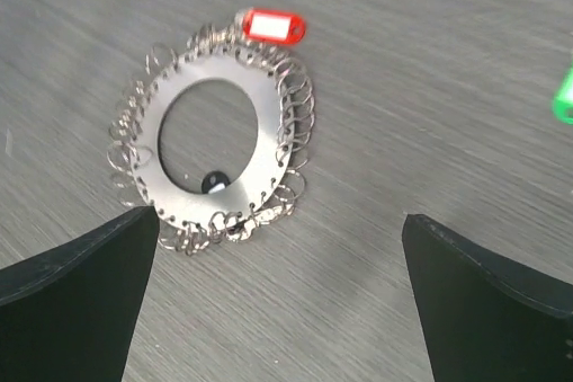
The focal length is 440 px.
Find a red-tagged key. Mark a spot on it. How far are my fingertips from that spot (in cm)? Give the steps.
Where the fingertips would meet: at (277, 223), depth ≈ 14.9 cm
Red-tagged key: at (267, 26), depth ≈ 31.7 cm
Ahead = object depth − fingertip depth = 31.7 − 14.9 = 16.8 cm
Right of the fingertips ≈ -1.0 cm
Down from the fingertips ≈ -12.1 cm
Straight-line distance = √(ahead² + right² + down²) = √(16.8² + (-1.0)² + (-12.1)²) = 20.7 cm
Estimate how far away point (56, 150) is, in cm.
37.8
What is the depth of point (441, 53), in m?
0.27
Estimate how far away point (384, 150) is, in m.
0.28
